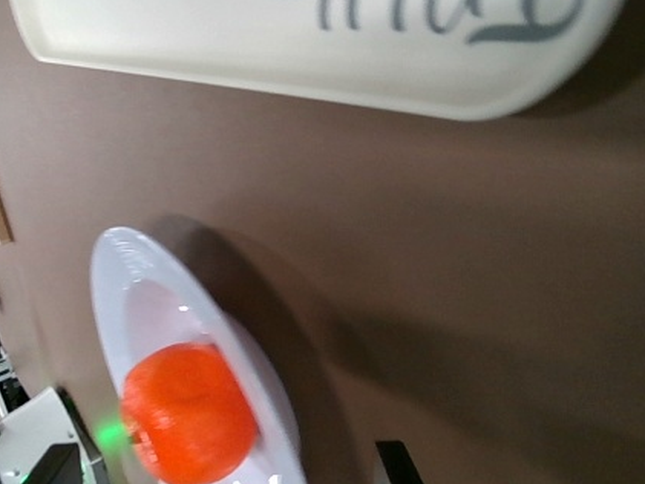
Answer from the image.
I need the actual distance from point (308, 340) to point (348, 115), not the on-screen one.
Approximately 10.4cm.

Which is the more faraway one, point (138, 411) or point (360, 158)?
Point (138, 411).

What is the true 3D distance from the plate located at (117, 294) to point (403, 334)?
Approximately 20.1cm.

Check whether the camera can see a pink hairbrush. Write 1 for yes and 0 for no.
0

